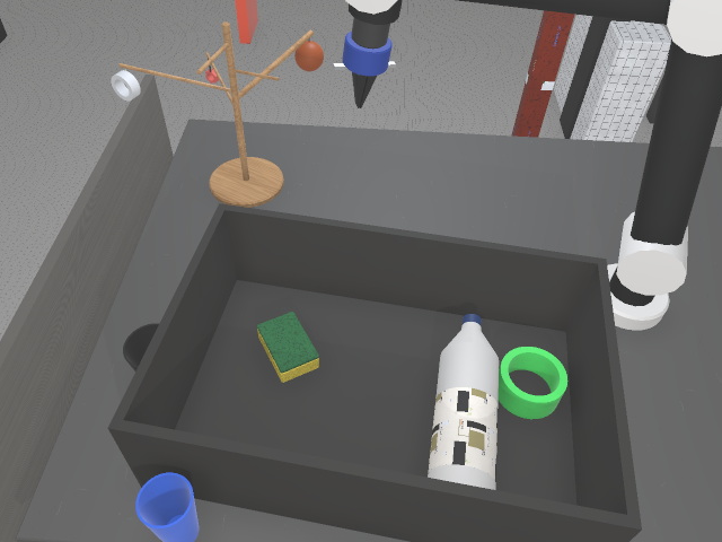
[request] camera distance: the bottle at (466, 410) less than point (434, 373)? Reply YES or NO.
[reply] YES
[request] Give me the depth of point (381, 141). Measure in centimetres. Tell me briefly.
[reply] That's 138.0 cm.
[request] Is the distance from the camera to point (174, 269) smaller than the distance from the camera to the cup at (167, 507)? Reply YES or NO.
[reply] NO
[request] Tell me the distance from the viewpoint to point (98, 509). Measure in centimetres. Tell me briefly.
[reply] Somewhere near 80.9 cm.
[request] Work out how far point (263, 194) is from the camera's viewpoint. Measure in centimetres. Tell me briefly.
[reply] The camera is 122.5 cm from point (263, 194).
